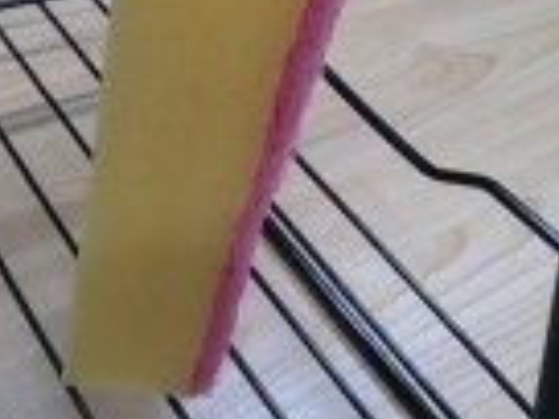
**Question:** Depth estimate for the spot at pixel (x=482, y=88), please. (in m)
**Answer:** 0.346 metres

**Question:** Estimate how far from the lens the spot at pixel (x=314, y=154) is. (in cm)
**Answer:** 29.9 centimetres

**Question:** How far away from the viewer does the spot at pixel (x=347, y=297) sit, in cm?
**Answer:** 25.5 centimetres

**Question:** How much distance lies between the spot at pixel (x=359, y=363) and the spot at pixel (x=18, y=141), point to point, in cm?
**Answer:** 12.2 centimetres

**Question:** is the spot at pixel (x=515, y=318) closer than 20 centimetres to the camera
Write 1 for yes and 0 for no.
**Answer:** 0

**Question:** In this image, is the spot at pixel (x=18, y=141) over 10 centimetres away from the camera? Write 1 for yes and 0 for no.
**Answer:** 1

